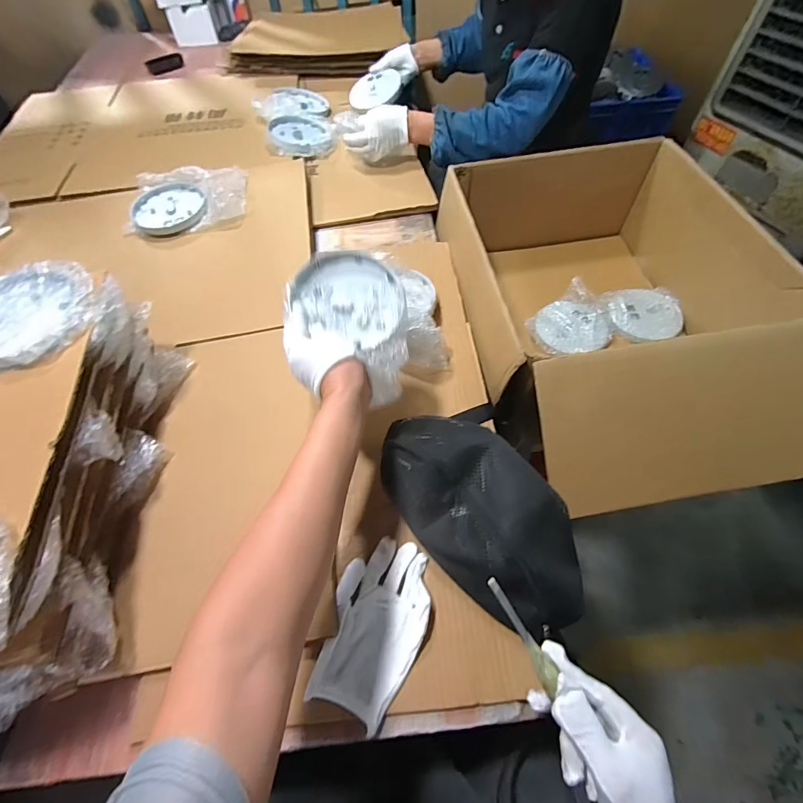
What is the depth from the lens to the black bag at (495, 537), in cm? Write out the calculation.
Opposite edges: (408, 418), (569, 625)
True size parallel to the image plane ≈ 29.5 cm
Apparent size = √((569 − 408)² + (625 − 418)²) = 262 px
Focal length ≈ 410 px
Distance from the camera = focal length × true size / apparent size = 410 × 29.5 / 262 = 46.2 cm
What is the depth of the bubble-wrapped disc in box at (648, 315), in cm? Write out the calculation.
Opposite edges: (607, 315), (683, 315)
True size parallel to the image plane ≈ 14.9 cm
Apparent size = 683 − 607 = 76 px
Distance from the camera = focal length × true size / apparent size = 410 × 14.9 / 76 = 80.4 cm
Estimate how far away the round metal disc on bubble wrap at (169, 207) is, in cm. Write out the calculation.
Opposite edges: (130, 210), (207, 210)
True size parallel to the image plane ≈ 14.5 cm
Apparent size = 207 − 130 = 77 px
Distance from the camera = focal length × true size / apparent size = 410 × 14.5 / 77 = 77.2 cm
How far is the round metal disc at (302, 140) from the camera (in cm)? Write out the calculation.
Opposite edges: (267, 136), (337, 138)
True size parallel to the image plane ≈ 15.8 cm
Apparent size = √((337 − 267)² + (138 − 136)²) = 70 px
Distance from the camera = focal length × true size / apparent size = 410 × 15.8 / 70 = 92.5 cm
